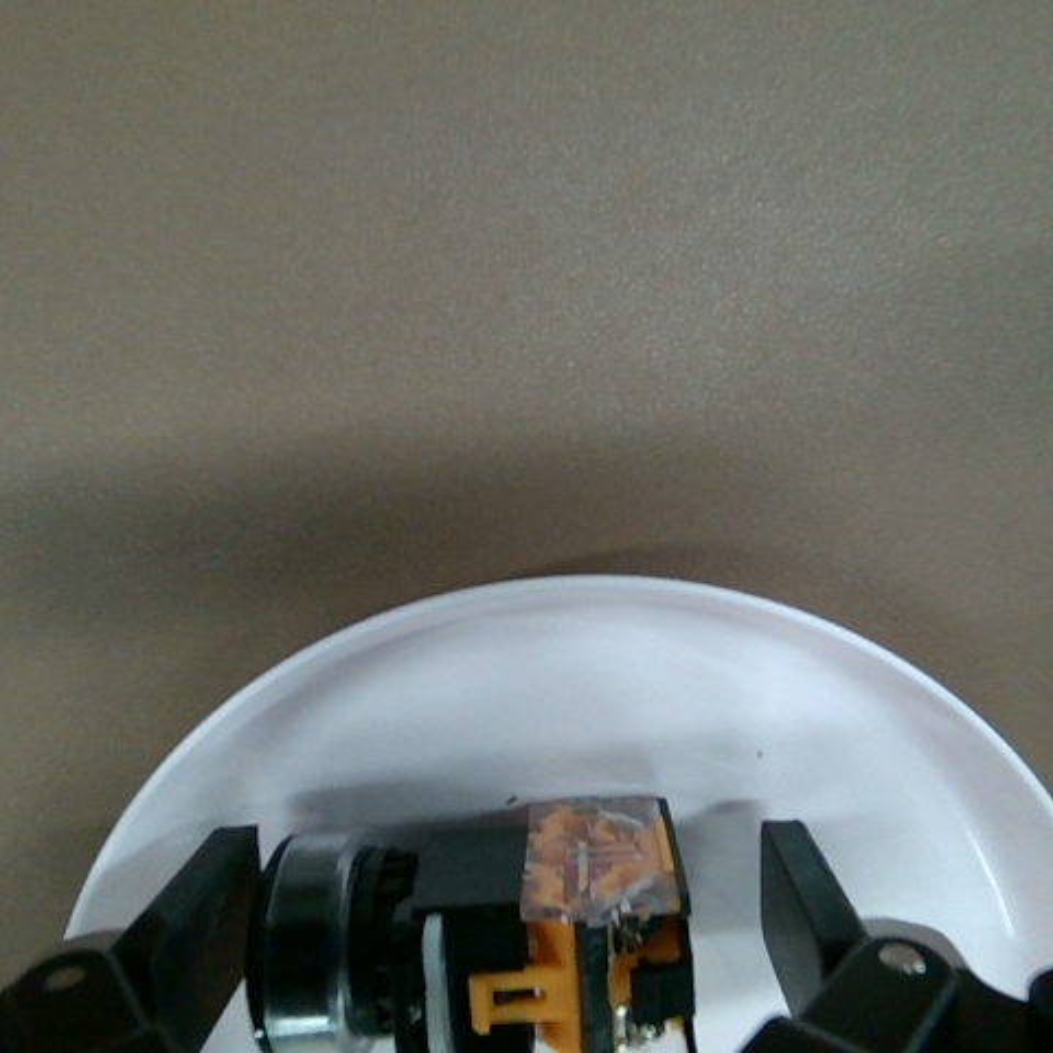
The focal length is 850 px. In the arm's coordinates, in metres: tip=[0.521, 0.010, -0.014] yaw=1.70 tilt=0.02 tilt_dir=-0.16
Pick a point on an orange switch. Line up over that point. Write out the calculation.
Orange switch: at (564, 913)
Going straight down, the gripper lands at: (510, 839)
Offset right in the image ~ 0.010 m
Offset up in the image ~ 0.010 m (measured in the arm's xy plane; from this camera angle, the point appears below the landing spot)
Image right, in the arm's axes = (cos(yaw), sin(yaw)) = (cos(1.70), sin(1.70)) = (-0.129, 0.992)
Image up, in the arm's axes = (-sin(yaw), cos(yaw)) = (-0.992, -0.129)
Move = offset right * image right + offset up * image up = 0.010 * (-0.129, 0.992) + 0.010 * (-0.992, -0.129) = (-0.011, 0.009) m
Target = tip + move = (0.521, 0.010) + (-0.011, 0.009) = (0.510, 0.019) m
Distance to move = sqrt((-0.011)**2 + 0.009**2) = 0.014 m
Lined up already (within 0.02 m)? 0.014 < 0.02, so yes
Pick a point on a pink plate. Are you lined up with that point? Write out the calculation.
Pink plate: at (628, 670)
Going straight down, the gripper lands at: (510, 839)
Offset right in the image ~ 0.022 m
Offset up in the image ~ 0.037 m
Image right, in the arm's axes = (cos(yaw), sin(yaw)) = (cos(1.70), sin(1.70)) = (-0.129, 0.992)
Image up, in the arm's axes = (-sin(yaw), cos(yaw)) = (-0.992, -0.129)
Move = offset right * image right + offset up * image up = 0.022 * (-0.129, 0.992) + 0.037 * (-0.992, -0.129) = (-0.040, 0.017) m
Target = tip + move = (0.521, 0.010) + (-0.040, 0.017) = (0.481, 0.027) m
Distance to move = sqrt((-0.040)**2 + 0.017**2) = 0.043 m
Lined up (within 0.02 m)? 0.043 >= 0.02, so no
